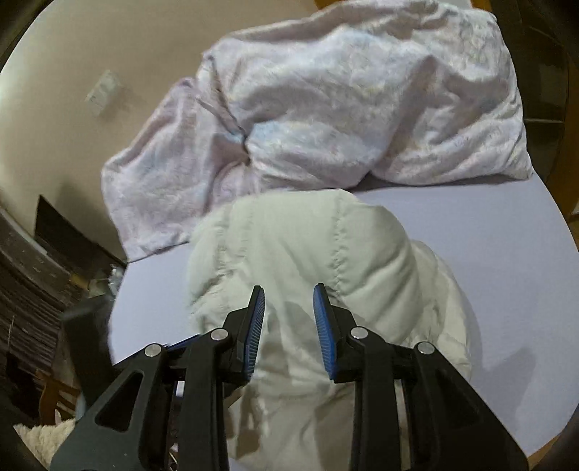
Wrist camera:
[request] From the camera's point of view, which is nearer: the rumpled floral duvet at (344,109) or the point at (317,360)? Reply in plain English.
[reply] Looking at the rumpled floral duvet at (344,109) and the point at (317,360), the camera sits closer to the point at (317,360).
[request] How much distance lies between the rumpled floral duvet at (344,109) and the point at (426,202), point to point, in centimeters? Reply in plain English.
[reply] The Euclidean distance from the rumpled floral duvet at (344,109) to the point at (426,202) measures 20.8 cm.
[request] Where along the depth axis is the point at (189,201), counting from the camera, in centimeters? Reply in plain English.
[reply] Seen from the camera, the point at (189,201) lies at a depth of 47.8 cm.
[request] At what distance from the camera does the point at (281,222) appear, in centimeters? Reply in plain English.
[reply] The photo places the point at (281,222) at a depth of 19.1 cm.
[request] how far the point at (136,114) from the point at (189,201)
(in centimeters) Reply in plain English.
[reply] Straight-line distance, the point at (136,114) to the point at (189,201): 35.0 cm.
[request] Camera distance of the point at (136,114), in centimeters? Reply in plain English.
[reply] From the viewpoint of this photo, the point at (136,114) is 46.9 cm away.
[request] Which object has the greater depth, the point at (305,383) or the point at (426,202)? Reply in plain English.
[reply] Between the point at (305,383) and the point at (426,202), the object deeper in the scene is the point at (426,202).
